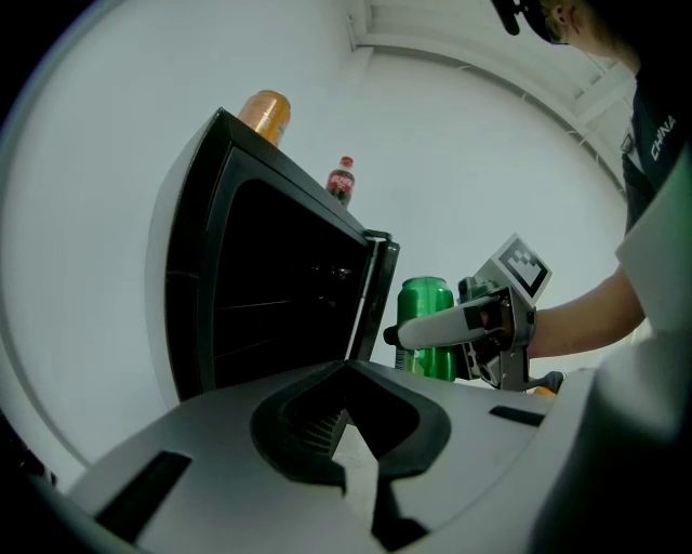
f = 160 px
How far apart are point <217, 210> and point <417, 301> in real space, point to point? Use m. Answer: 0.188
Which sits further from the lens, point <290, 187> or point <372, 203>? Answer: point <372, 203>
At what distance from the camera does point <401, 192> appear? Use m. Answer: 0.645
Distance of point <217, 210> from the lens? Use m. Answer: 0.086
I need the actual distance from point <372, 203> to point <418, 339>, not the on-screen one. Use m. Answer: 0.651
Could you work out the distance between point <444, 266> and point <290, 187>? Use m. Answer: 0.665
From where this photo was taken, how far away is point <417, 301>? Use m. Answer: 0.161
